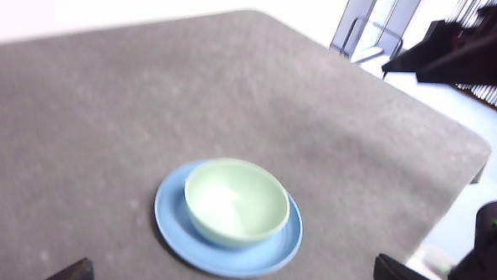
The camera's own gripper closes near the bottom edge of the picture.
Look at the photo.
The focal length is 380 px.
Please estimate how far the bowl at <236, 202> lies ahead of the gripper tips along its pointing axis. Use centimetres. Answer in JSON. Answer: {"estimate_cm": 39.0}
